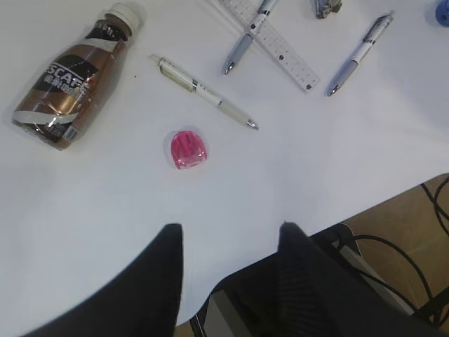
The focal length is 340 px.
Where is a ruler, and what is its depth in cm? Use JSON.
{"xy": [285, 56], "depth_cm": 42.7}
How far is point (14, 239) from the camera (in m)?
0.36
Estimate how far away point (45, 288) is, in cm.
36.4
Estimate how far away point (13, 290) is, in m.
0.36
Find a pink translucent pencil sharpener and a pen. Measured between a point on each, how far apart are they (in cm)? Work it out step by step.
Pink translucent pencil sharpener: pixel (189, 152), depth ≈ 38.4 cm
Pen: pixel (169, 69), depth ≈ 39.8 cm
Gap in the image plane ≈ 9.9 cm
Depth gap = 39.8 - 38.4 = 1.4 cm
Total distance = sqrt(gap in the image plane^2 + depth gap^2) = sqrt(9.9^2 + 1.4^2) = 10.0 cm
